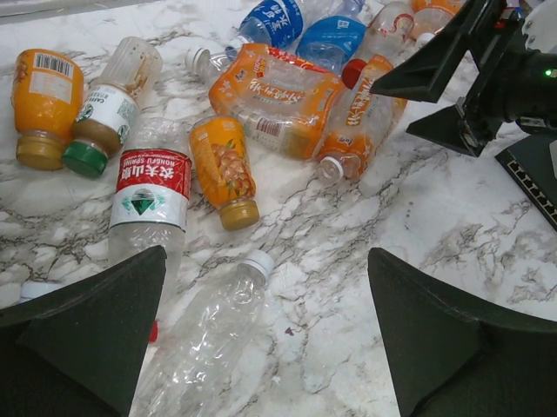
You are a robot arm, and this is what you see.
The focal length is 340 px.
Suppose the orange bottle at pixel [47, 93] is rotated so it points at the blue label at pixel [345, 32]. Does it then point left or right in the camera's view? right
A lid slides in horizontally and hides the blue label at pixel [345, 32] only after hiding the orange bottle at pixel [47, 93]. From which side of the image does it enter: left or right? left
